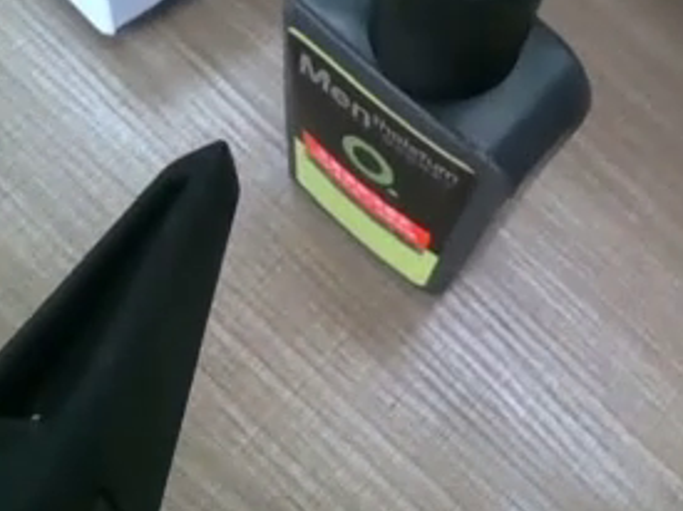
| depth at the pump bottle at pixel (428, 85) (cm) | 16 |
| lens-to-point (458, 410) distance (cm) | 25 |
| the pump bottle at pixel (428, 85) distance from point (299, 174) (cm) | 10 |
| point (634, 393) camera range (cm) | 25 |
